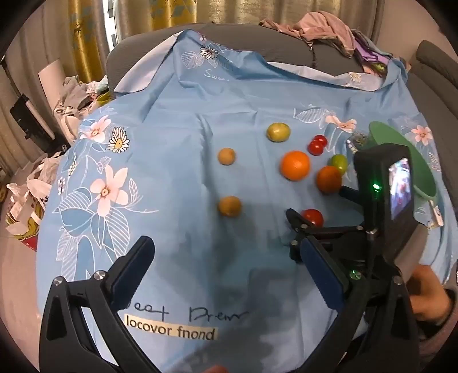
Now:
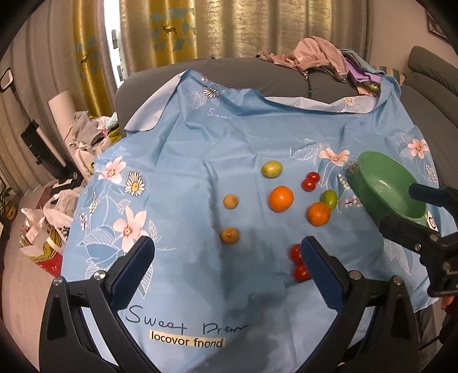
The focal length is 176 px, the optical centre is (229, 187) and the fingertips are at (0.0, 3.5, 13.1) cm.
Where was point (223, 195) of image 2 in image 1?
[218, 150]
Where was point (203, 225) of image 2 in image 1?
[192, 182]
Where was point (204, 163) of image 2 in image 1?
[197, 116]
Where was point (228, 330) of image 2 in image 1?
[222, 317]
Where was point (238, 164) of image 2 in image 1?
[236, 120]
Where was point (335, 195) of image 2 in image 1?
[345, 161]
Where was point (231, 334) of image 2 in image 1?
[225, 323]
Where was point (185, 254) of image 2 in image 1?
[169, 218]
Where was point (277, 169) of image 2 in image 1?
[283, 132]
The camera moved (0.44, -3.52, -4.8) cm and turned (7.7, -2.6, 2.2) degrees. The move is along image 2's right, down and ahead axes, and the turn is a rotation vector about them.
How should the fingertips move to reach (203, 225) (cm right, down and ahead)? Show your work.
In image 1: (192, 182)
Lens distortion: too large to triangulate
Estimated depth ~ 26.8 cm
Right of the camera ~ -4.1 cm
Down from the camera ~ 5.9 cm
From the fingertips = (right, down, depth) - fingertips = (-4.1, 5.9, 26.8) - (0.0, 3.5, 13.1) = (-4.1, 2.4, 13.7) cm
Between the fingers? no
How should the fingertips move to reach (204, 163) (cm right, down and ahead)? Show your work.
In image 1: (197, 116)
Lens distortion: too large to triangulate
Estimated depth ~ 35.6 cm
Right of the camera ~ -5.3 cm
Down from the camera ~ -4.9 cm
From the fingertips = (right, down, depth) - fingertips = (-5.3, -4.9, 35.6) - (0.0, 3.5, 13.1) = (-5.3, -8.4, 22.5) cm
Between the fingers? no
